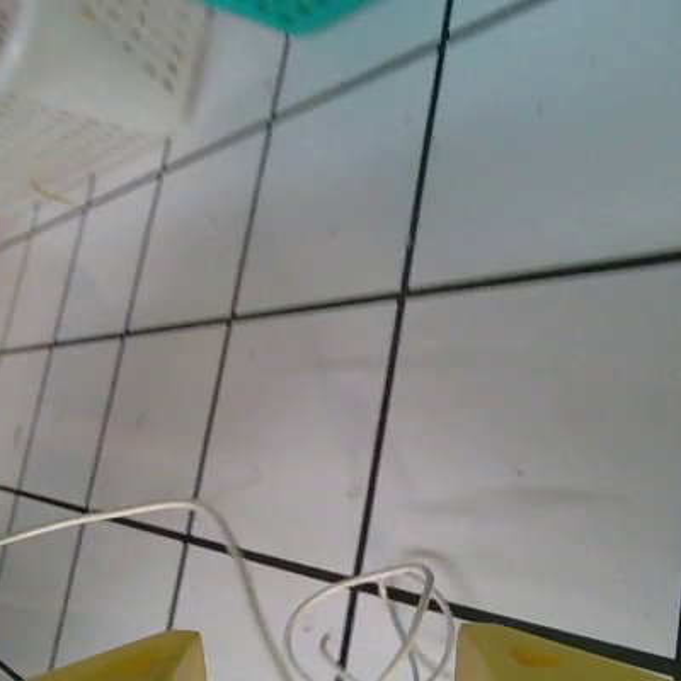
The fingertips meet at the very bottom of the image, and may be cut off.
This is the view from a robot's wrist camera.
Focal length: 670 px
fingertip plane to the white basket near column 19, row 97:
0.277 m
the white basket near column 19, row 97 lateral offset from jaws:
0.140 m left
